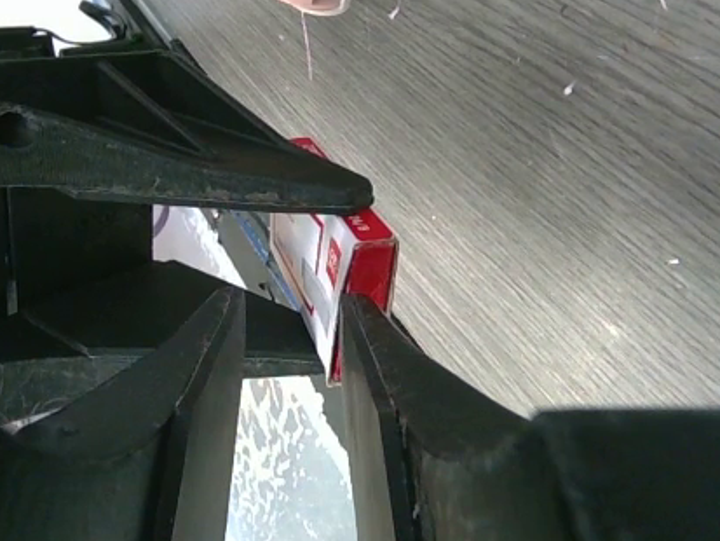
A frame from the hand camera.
Question: Give the depth of the surface at column 340, row 260 relative to the camera. I need it in cm. Use a full sentence.
Answer: From the viewpoint of this photo, the surface at column 340, row 260 is 15.8 cm away.

Question: how far past the surface at column 182, row 341 is the surface at column 638, row 198, depth-wise
I need it in cm. Use a full sentence.
Answer: The depth gap between the surface at column 182, row 341 and the farther surface at column 638, row 198 is 6.0 cm.

Question: Tell me the distance from the camera to the surface at column 93, row 70. I need it in cm. Use a full sentence.
Answer: The picture puts the surface at column 93, row 70 at a depth of 17.2 cm.

Question: From where the camera stands, is the surface at column 717, row 447 or the surface at column 626, row 342 closer? Use a full sentence.
Answer: Between the surface at column 717, row 447 and the surface at column 626, row 342, the one closer to the camera is the surface at column 717, row 447.

Question: What is the depth value of the surface at column 577, row 252 (cm)? Use a full sentence.
Answer: In camera coordinates, the surface at column 577, row 252 has a depth of 19.1 cm.

